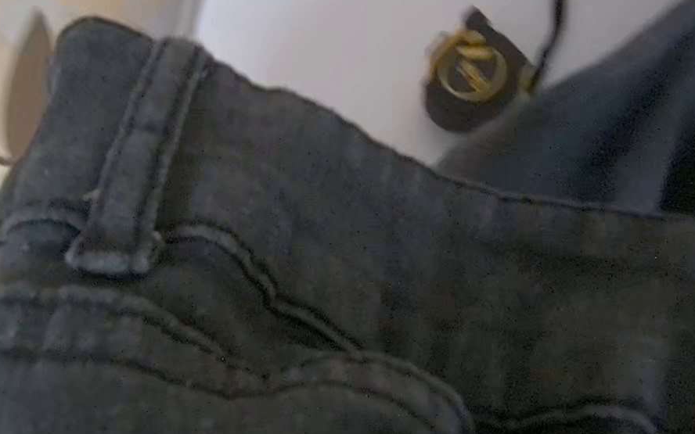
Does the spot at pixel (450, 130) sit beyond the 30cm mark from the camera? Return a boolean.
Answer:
true
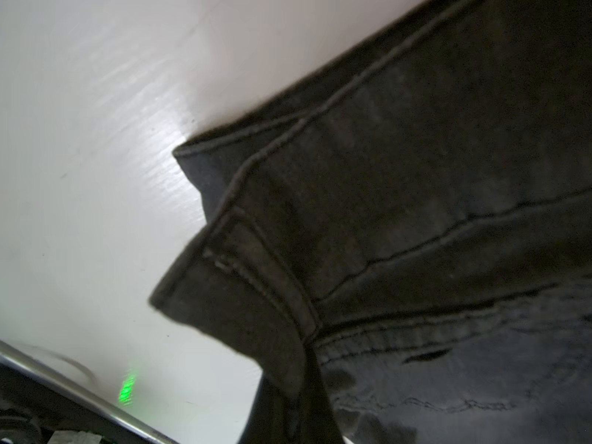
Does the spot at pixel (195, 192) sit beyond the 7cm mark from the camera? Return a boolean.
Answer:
true
